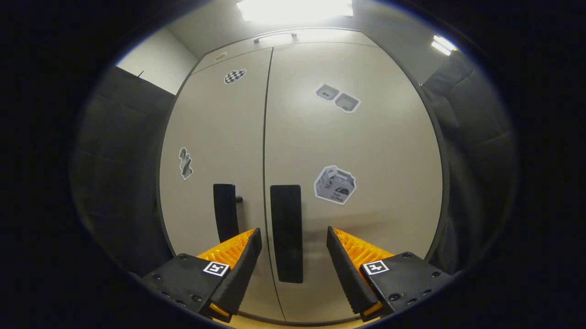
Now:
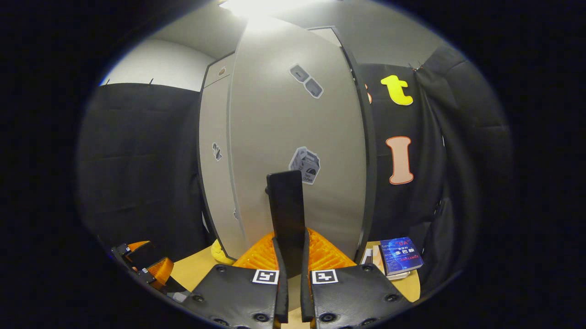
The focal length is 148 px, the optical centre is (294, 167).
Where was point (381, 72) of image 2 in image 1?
hidden
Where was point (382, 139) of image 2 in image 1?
hidden
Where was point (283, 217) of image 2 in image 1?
moved
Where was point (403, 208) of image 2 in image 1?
hidden
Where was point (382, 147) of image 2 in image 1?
hidden
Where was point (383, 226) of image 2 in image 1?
hidden
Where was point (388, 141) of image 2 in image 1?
hidden
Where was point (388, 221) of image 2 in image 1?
hidden
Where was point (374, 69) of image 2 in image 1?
hidden
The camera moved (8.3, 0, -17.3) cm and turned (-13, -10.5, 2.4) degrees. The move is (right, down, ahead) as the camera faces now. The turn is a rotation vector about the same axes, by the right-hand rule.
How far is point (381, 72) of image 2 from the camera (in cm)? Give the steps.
Same point in image 1: hidden, so can't triangulate
Depth by eye ≈ 68.7 cm
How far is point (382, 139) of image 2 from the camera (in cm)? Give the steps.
Same point in image 1: hidden, so can't triangulate
Depth by eye ≈ 74.9 cm
